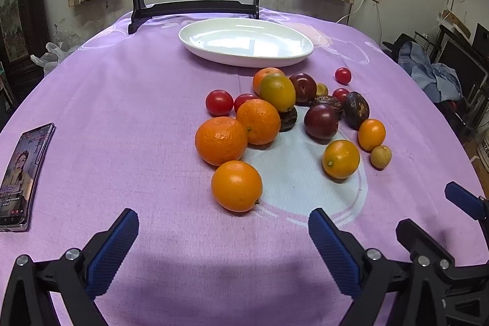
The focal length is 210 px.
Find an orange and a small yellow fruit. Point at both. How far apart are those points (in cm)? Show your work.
Orange: at (221, 139), depth: about 16.7 cm
Small yellow fruit: at (380, 157), depth: about 17.9 cm
Gap across the image: about 17.4 cm
Depth gap = 17.9 - 16.7 = 1.2 cm
Distance = sqrt(gap across the image^2 + depth gap^2) = sqrt(17.4^2 + 1.2^2) = 17.4 cm
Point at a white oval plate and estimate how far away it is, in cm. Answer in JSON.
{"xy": [230, 41], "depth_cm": 37.7}
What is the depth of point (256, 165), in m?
0.190
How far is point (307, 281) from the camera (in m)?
0.122
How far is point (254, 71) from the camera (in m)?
0.300
